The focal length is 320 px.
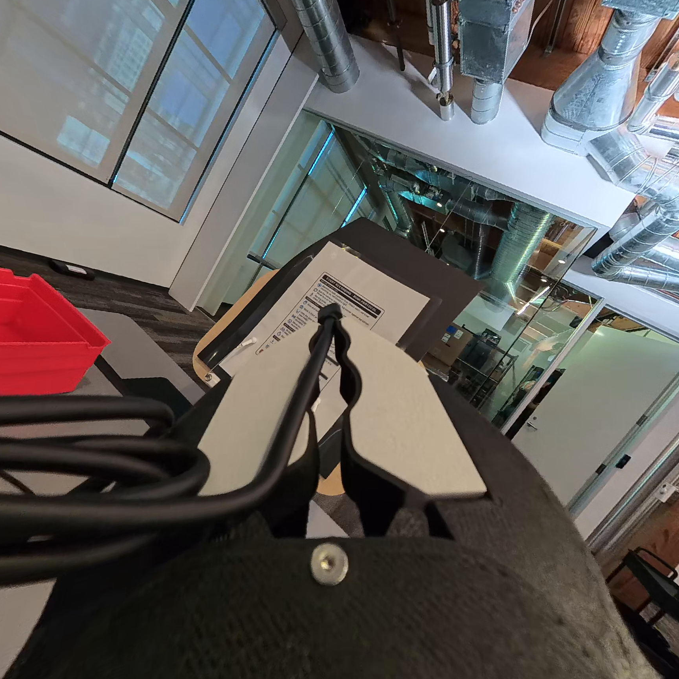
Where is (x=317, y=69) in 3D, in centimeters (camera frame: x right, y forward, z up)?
(-21.0, 305.5, 257.5)

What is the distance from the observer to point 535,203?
8.158 ft

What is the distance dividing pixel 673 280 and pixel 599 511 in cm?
226.8

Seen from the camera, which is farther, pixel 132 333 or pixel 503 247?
pixel 503 247

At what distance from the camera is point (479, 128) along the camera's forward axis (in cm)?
261.3

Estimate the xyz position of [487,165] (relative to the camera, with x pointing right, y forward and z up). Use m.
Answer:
(1.175, 2.567, 1.378)

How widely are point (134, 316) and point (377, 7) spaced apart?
3.558m

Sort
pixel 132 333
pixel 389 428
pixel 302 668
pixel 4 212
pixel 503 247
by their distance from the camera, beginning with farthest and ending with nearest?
pixel 503 247, pixel 4 212, pixel 132 333, pixel 389 428, pixel 302 668

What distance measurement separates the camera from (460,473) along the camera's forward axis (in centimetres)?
6.8

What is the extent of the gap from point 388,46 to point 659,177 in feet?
8.080

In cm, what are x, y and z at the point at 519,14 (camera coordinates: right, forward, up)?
(98.7, 177.9, 178.0)

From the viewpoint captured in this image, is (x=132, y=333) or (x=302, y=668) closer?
(x=302, y=668)

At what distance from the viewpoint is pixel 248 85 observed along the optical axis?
3086 millimetres

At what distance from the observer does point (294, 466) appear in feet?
0.230

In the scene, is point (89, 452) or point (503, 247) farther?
point (503, 247)

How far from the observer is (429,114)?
9.089 ft

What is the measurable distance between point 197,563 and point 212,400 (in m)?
0.044

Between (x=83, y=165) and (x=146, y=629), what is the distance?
10.898 ft

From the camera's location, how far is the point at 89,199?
8.191 feet

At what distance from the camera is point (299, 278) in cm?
54.3

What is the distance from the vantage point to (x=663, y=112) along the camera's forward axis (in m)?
2.250

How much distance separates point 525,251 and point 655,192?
8.016ft

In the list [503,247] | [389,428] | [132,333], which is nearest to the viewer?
[389,428]
